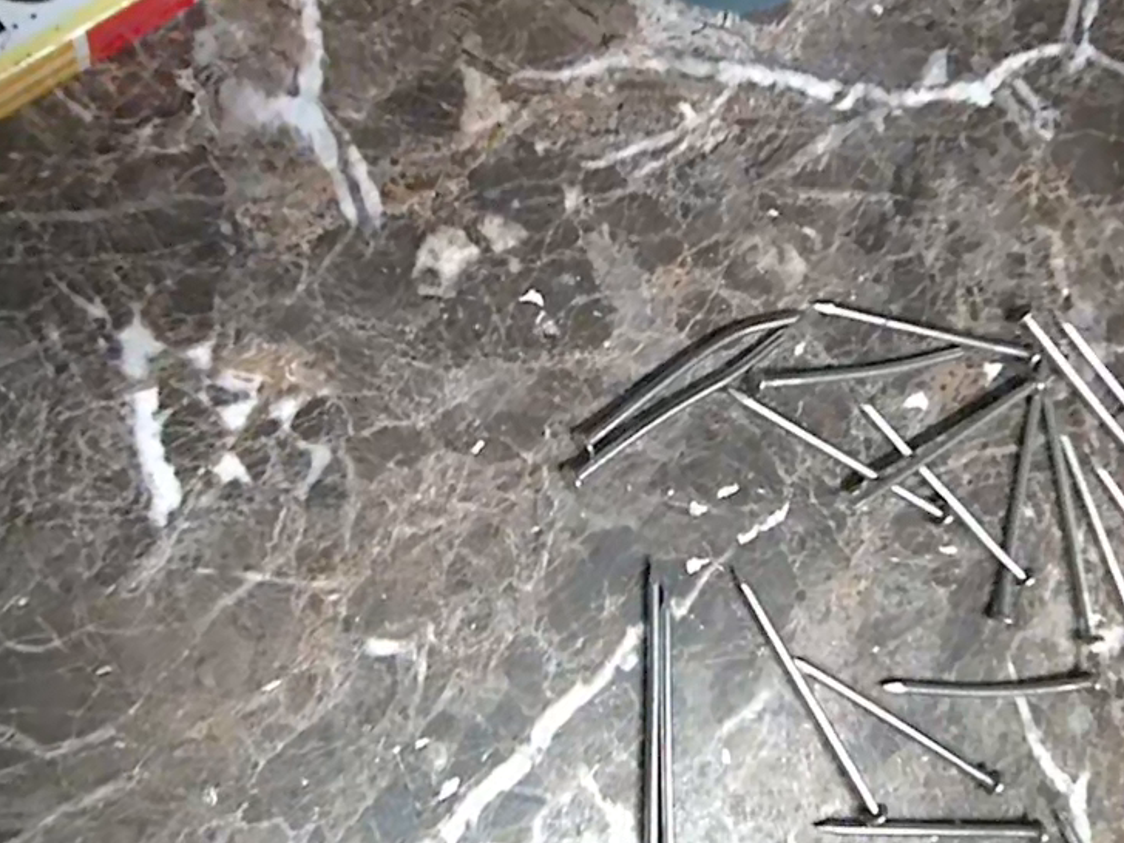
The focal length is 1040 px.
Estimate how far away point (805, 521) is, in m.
0.275
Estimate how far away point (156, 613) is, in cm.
21.0
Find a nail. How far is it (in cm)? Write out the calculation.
Location: (789, 670)
Edge pixels: (732, 572), (878, 819)
Apparent span = sqrt((878 - 732)^2 + (819 - 572)^2) = 287 px
Physical span: about 7.4 cm
Distance = focal length * physical span / apparent span = 1040 * 7.4 / 287 = 26.8 cm
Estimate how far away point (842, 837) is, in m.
0.274
